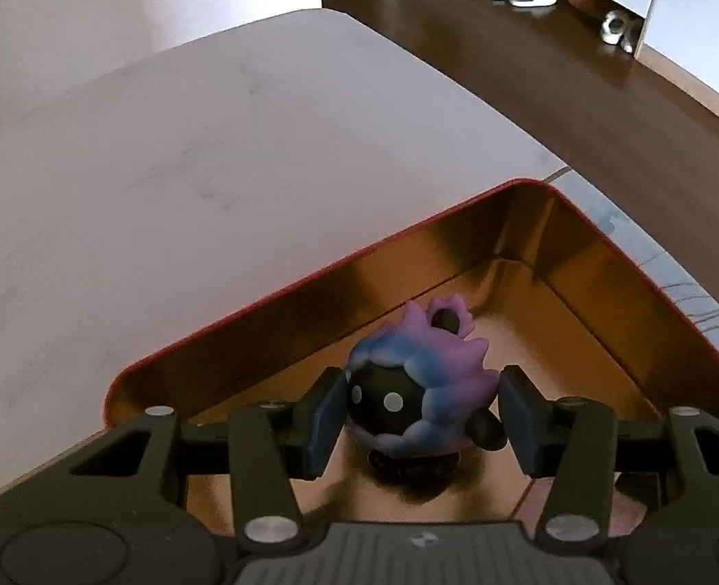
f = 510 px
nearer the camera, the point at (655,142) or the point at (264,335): The point at (264,335).
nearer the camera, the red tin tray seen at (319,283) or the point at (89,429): The red tin tray seen at (319,283).
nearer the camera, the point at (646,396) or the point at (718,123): The point at (646,396).
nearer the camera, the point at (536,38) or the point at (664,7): The point at (664,7).
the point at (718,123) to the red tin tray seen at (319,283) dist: 186.7 cm.
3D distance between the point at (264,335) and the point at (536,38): 196.5 cm.
